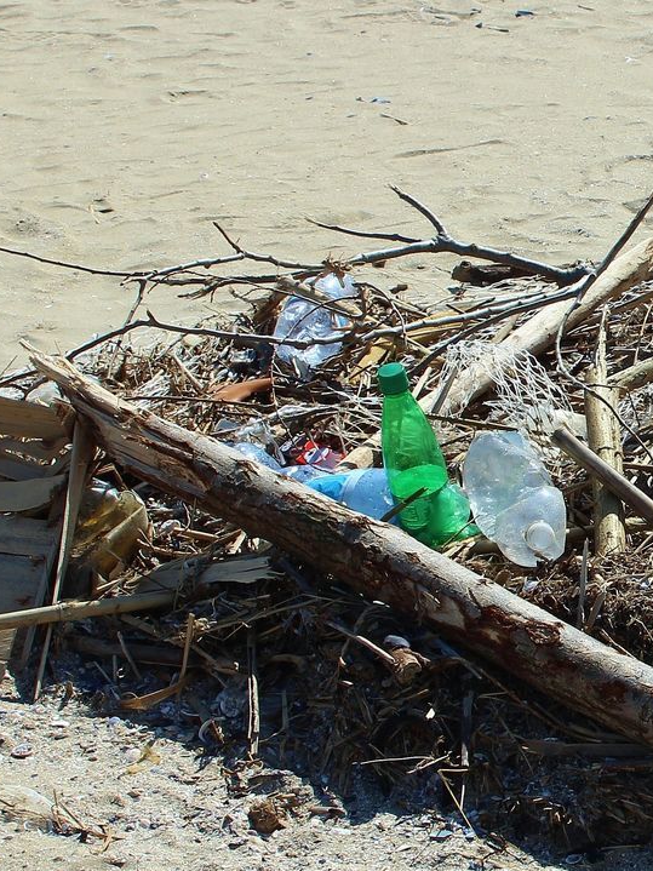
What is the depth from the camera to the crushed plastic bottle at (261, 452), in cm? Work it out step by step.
Edges: (224, 422), (311, 479)
True span across the line of sight ≈ 26.2 cm
Span in the image = √((311 - 224)² + (479 - 422)²) = 104 px
Focal length ≈ 1220 px
Depth = focal length · true span / span in the image = 1220 · 26.2 / 104 = 307.3 cm
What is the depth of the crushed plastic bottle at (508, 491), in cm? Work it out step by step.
Edges: (479, 434), (553, 561)
True span across the line of sight ≈ 33.2 cm
Span in the image = √((553 - 479)² + (561 - 434)²) = 147 px
Depth = focal length · true span / span in the image = 1220 · 33.2 / 147 = 275.5 cm
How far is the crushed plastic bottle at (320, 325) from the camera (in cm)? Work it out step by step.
Edges: (333, 272), (298, 375)
True span across the line of sight ≈ 32.9 cm
Span in the image = √((333 - 298)² + (375 - 272)²) = 109 px
Depth = focal length · true span / span in the image = 1220 · 32.9 / 109 = 368.2 cm
